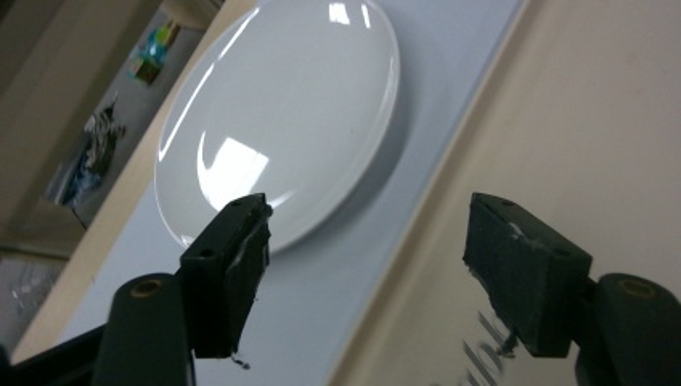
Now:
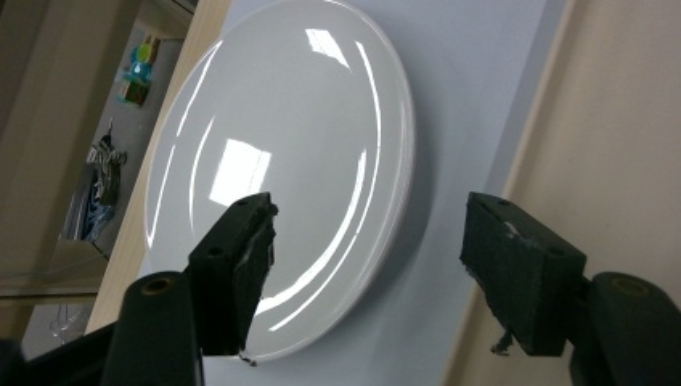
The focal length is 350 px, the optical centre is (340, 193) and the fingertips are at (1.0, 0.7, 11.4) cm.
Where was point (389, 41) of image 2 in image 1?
[390, 22]
